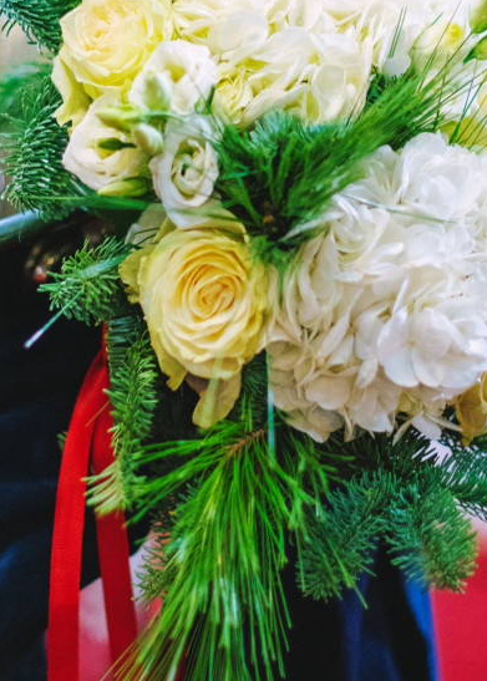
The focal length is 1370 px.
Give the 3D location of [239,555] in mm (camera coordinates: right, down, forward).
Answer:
(-2, 84, 552)

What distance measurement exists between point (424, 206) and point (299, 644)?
0.25m

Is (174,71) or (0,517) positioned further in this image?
(0,517)

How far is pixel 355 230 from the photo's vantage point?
1.80 feet

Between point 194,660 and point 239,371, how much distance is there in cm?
12

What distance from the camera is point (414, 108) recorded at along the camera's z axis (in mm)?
572

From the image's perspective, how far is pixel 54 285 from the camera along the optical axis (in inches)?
22.6

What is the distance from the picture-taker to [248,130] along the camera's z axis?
0.57m

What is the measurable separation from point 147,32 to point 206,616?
0.80 feet

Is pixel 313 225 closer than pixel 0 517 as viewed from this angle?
Yes

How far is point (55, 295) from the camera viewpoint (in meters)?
0.57

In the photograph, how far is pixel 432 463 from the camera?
2.01 feet

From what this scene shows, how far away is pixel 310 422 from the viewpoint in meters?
0.58

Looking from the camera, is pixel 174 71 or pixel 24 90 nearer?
pixel 174 71

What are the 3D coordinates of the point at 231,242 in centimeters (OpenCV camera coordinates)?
(-1, -4, 56)

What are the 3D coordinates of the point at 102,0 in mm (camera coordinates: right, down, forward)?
(-60, -144, 569)

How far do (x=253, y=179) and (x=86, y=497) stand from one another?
0.16 metres

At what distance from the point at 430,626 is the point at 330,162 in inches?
13.6

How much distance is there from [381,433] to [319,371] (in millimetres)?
69

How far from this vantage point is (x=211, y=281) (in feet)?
1.81

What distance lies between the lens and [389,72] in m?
0.59
